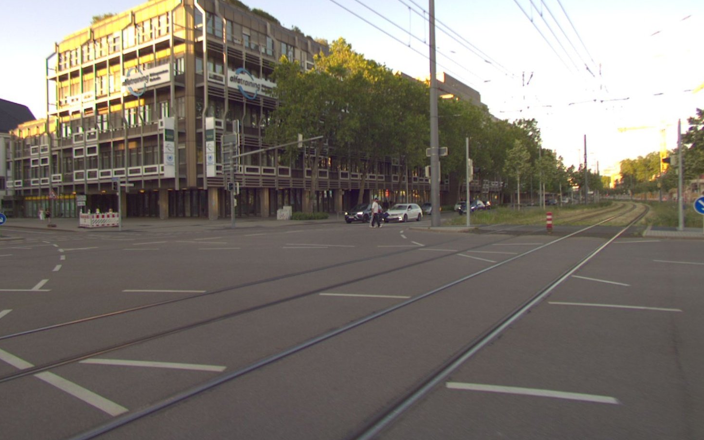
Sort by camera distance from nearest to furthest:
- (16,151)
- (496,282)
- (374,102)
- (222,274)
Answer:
(496,282)
(222,274)
(374,102)
(16,151)

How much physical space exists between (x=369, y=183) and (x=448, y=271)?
5797 cm

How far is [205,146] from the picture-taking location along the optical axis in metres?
41.6

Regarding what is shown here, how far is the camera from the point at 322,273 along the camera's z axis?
410 inches

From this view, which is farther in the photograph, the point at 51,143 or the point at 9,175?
the point at 9,175

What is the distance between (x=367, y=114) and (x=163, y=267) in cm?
3890

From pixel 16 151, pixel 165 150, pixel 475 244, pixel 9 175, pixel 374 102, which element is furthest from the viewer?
pixel 9 175

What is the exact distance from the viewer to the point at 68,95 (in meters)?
52.1

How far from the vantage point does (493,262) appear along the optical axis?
1213cm

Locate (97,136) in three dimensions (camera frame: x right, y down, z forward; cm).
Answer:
(-2638, -843, 4748)

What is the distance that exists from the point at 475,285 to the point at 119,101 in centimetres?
4774

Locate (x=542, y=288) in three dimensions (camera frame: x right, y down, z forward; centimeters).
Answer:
(319, 111, 857)

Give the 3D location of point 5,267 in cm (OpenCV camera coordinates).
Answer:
(-922, 124, 1205)

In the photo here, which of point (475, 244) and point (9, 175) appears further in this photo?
point (9, 175)

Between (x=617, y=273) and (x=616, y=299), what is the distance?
9.89 ft

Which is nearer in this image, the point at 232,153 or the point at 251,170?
the point at 232,153

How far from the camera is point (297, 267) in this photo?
1140 centimetres

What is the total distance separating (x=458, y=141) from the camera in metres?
62.2

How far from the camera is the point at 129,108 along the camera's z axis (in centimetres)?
4594

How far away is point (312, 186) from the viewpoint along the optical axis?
1938 inches

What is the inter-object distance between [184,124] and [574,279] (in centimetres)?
3881

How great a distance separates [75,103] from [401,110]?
122ft

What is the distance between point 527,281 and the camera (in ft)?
30.9
